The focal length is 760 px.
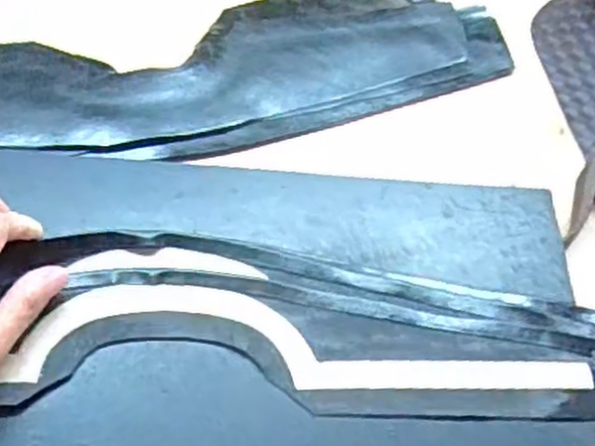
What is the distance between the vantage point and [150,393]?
0.38 m

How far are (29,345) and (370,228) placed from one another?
203 mm

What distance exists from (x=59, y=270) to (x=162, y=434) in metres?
0.10

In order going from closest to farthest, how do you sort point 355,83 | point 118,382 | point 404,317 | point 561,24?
1. point 118,382
2. point 404,317
3. point 355,83
4. point 561,24

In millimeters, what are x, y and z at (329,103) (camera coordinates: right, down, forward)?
(19, -79, 521)

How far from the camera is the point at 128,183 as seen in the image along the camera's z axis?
44.4 cm

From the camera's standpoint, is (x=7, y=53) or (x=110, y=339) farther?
(x=7, y=53)

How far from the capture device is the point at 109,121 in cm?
47.9

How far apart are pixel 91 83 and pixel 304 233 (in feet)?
0.58

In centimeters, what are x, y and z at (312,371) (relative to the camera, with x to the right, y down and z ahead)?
(0.7, 7.7, 40.1)

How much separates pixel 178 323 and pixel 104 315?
0.04 metres

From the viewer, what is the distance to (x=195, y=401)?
381 mm

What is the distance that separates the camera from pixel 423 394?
406 millimetres

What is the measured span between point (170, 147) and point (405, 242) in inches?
6.07

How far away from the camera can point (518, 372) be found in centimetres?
41.5

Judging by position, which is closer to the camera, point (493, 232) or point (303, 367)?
point (303, 367)

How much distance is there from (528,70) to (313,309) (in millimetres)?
270

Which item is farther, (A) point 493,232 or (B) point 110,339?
(A) point 493,232

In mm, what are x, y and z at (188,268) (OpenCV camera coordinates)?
(-60, 25, 414)

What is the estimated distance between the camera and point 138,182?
447 millimetres

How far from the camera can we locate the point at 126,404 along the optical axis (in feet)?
1.23

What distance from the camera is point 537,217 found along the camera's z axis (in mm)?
479

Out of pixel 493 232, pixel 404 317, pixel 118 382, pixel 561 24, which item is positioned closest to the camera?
pixel 118 382
